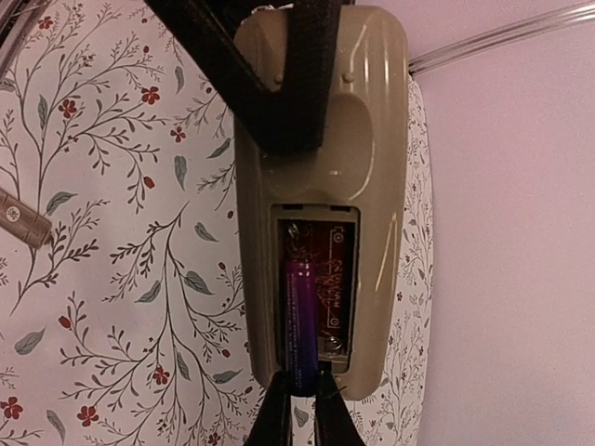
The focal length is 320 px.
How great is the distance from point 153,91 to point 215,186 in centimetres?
10.8

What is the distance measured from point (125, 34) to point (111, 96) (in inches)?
2.76

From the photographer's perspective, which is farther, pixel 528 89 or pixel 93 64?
pixel 528 89

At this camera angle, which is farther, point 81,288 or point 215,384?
point 215,384

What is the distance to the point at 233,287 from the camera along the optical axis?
11.44 inches

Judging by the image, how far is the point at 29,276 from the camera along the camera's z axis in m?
0.169

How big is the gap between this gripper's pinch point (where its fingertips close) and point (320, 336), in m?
0.017

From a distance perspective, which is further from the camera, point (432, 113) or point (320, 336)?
point (432, 113)

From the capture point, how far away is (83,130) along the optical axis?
0.207 m

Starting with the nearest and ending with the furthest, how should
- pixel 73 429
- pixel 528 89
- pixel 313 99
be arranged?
pixel 313 99 → pixel 73 429 → pixel 528 89

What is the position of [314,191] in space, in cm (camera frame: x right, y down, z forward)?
(0.4, -0.7, 8.0)

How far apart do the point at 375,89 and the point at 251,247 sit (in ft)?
0.181

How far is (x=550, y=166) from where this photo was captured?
46.3 cm

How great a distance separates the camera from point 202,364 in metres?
0.256

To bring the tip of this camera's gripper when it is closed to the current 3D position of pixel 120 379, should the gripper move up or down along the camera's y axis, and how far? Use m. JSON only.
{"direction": "down", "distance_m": 0.074}

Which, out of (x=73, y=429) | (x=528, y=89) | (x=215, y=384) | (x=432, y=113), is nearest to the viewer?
(x=73, y=429)

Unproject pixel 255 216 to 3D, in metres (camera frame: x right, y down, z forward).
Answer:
(-0.012, -0.001, 0.087)

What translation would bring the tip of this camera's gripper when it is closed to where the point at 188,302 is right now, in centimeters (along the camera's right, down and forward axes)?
(-9.7, 1.8, 16.3)

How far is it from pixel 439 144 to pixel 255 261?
675mm

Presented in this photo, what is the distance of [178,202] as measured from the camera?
26.2cm

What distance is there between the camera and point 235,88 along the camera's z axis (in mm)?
69

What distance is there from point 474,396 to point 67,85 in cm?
75.4

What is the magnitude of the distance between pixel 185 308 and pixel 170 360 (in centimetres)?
4.7

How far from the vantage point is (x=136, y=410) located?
0.675 feet

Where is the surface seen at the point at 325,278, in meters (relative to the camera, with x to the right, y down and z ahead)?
(0.008, 0.016, 0.090)

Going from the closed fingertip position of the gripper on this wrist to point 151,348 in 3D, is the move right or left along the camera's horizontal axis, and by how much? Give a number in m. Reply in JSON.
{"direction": "left", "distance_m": 0.123}

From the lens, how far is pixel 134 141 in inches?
9.38
